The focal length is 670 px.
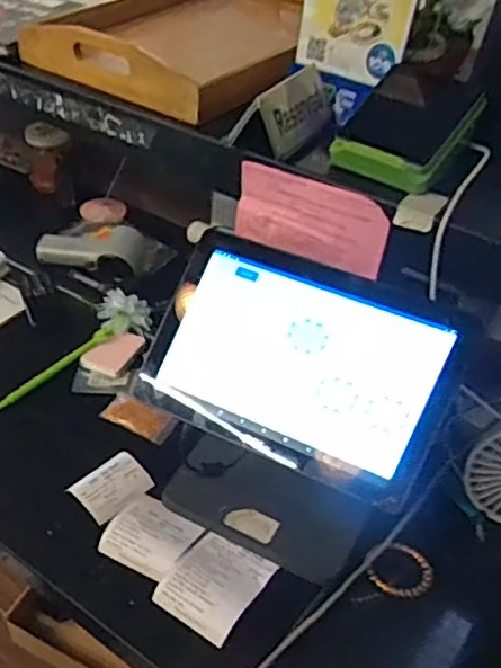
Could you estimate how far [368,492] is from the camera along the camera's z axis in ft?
1.782

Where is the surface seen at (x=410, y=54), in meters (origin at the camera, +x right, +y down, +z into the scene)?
(0.142, -0.250, 0.693)

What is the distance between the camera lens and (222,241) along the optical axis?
612mm

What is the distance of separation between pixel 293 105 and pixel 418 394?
0.271 metres

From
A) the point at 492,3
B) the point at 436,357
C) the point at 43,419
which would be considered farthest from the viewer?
the point at 43,419

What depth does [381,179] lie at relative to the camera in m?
0.592

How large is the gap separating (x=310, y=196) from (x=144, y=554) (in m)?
0.358

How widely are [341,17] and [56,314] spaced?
1.581 ft

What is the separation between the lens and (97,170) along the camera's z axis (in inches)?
43.52

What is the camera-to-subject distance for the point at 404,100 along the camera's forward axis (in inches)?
29.64

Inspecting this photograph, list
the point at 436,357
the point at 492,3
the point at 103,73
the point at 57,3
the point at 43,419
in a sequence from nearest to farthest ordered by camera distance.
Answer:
the point at 436,357 < the point at 492,3 < the point at 103,73 < the point at 43,419 < the point at 57,3

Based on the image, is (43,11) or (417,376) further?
(43,11)

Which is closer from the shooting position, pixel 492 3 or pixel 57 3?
pixel 492 3

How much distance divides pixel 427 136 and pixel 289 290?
0.266 meters

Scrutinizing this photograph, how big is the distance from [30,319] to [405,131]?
0.503m

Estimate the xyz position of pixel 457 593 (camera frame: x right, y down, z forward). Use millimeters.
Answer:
(197, 248, 639)

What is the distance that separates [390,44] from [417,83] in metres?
0.103

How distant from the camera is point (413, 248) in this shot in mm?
575

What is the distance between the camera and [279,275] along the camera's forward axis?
59.8 cm

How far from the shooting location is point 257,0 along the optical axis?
3.134 ft

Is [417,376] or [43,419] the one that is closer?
[417,376]

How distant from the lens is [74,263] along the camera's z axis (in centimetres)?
96.0

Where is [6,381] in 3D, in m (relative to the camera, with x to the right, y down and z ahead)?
(-0.305, 0.058, 0.810)
